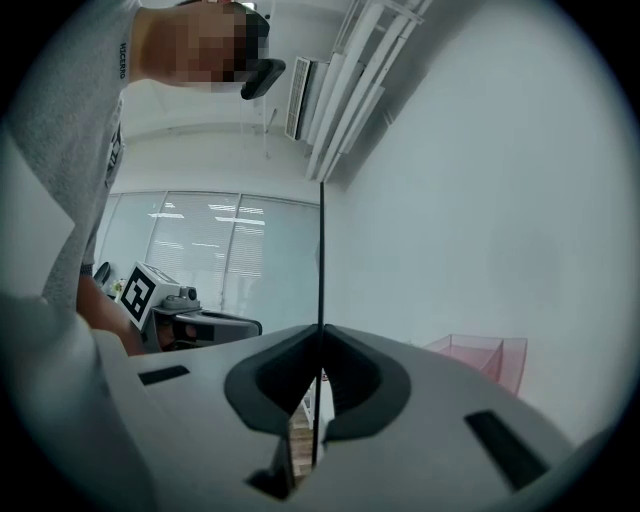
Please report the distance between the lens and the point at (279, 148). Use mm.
About 1989 mm
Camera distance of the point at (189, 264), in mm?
About 1338 mm
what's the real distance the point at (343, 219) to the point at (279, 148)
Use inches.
About 58.1 in
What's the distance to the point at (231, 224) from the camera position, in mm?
About 1561 mm
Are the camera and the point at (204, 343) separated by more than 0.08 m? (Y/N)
Y
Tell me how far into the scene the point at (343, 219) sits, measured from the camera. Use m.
About 1.915 m
